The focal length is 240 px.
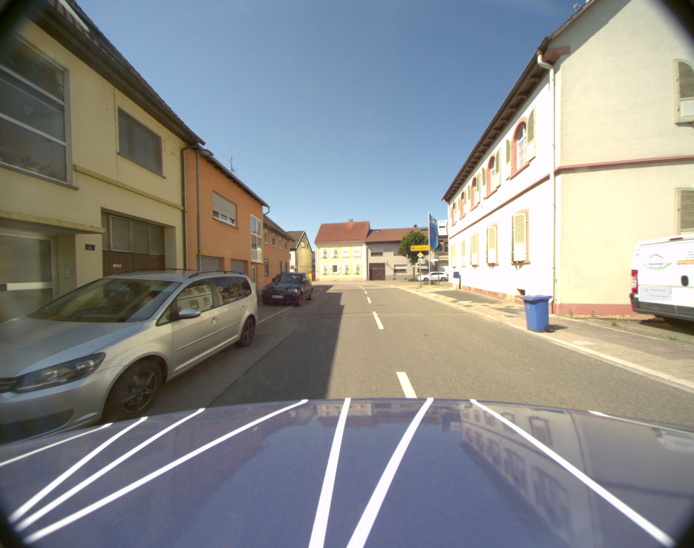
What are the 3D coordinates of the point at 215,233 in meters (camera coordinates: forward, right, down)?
(11.60, -6.32, -2.05)

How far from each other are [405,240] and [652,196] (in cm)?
3196

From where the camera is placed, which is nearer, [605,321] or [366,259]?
[605,321]

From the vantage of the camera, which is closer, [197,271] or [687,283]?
[687,283]

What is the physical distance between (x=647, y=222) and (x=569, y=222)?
1.99 meters

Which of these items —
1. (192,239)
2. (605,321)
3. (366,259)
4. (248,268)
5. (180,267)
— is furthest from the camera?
(366,259)

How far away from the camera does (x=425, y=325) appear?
7.70m

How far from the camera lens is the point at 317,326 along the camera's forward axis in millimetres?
8040

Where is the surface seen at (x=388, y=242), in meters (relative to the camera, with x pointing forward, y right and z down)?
(42.76, 7.00, -6.01)

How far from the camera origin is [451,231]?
22395mm

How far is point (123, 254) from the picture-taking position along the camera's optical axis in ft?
23.8

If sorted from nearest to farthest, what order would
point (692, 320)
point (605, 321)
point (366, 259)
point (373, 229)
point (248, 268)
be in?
point (692, 320) < point (605, 321) < point (248, 268) < point (366, 259) < point (373, 229)

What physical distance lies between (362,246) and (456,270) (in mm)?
25443

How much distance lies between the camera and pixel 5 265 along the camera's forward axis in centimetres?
557

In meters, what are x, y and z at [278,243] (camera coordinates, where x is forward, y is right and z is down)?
(25.74, -7.36, -3.53)

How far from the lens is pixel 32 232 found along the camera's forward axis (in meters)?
4.34

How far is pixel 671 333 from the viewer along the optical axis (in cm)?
612

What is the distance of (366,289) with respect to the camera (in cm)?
2555

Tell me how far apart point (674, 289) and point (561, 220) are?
9.65 ft

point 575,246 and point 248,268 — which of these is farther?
point 248,268

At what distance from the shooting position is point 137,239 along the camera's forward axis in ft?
29.2

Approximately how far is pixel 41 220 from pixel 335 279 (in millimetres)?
40830

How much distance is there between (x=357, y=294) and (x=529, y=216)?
12483 mm
